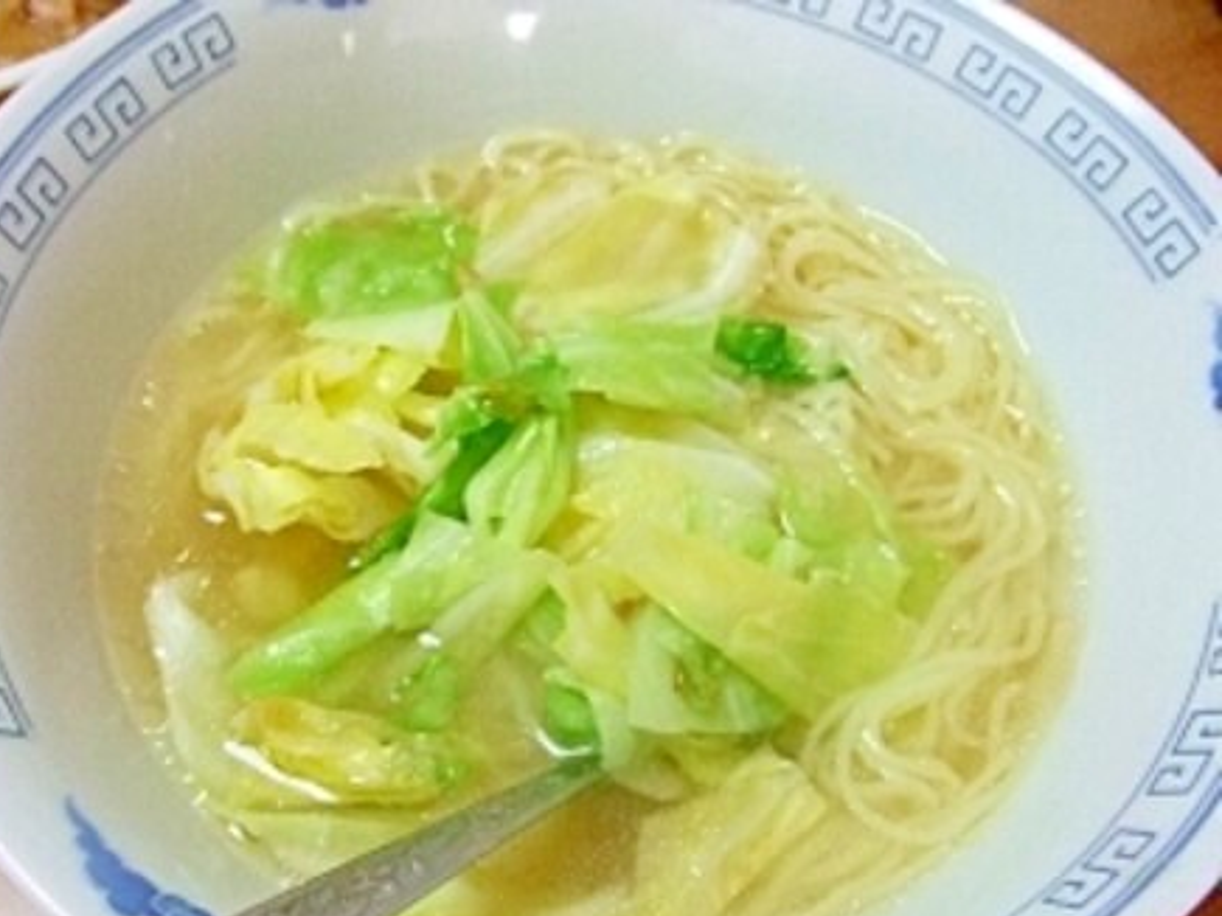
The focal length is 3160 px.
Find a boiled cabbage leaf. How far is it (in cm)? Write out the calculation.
Pixel: (321, 445)
Edge pixels: (206, 493), (422, 372)
Size in pixels = sqrt((422 - 206)^2 + (493 - 372)^2) = 248 px
Real size ≈ 3.8 cm
Distance = focal length * real size / size in pixels = 3160 * 3.8 / 248 = 48.4 cm
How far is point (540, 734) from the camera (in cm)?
46.3
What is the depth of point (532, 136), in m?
0.537
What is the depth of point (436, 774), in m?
0.449
